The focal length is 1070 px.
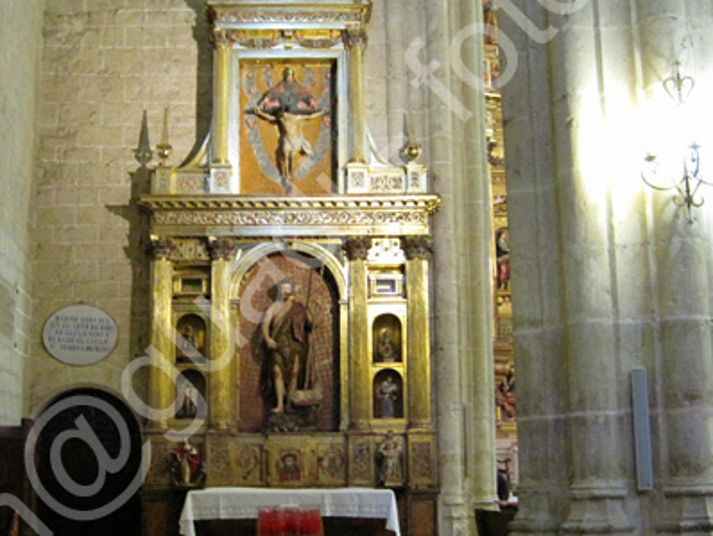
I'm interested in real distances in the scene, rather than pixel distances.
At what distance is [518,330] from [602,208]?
0.83 m

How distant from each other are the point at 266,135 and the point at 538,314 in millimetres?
6548

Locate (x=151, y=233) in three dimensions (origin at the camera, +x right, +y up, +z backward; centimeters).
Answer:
(-221, 37, -1144)

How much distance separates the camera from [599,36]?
20.0ft

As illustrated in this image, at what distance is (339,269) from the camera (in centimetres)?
1149

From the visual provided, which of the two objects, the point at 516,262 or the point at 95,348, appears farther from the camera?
the point at 95,348

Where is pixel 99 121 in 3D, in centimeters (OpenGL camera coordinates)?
(-297, 170, -1222)

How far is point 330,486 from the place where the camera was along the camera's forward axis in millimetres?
11014

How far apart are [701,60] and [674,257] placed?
1.19 metres

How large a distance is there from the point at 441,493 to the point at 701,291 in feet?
19.7

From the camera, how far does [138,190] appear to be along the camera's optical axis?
39.4 feet

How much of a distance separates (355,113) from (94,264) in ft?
11.1

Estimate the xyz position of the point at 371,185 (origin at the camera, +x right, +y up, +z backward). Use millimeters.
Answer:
(164, 904, -11787)

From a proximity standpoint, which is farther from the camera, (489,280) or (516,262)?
(489,280)

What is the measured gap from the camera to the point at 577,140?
19.7ft

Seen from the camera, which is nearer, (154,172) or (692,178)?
(692,178)

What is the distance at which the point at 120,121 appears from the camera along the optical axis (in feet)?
40.2

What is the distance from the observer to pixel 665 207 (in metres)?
5.90

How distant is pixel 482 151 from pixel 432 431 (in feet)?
11.0

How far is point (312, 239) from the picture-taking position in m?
11.6

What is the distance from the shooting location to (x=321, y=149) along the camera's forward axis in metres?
12.2
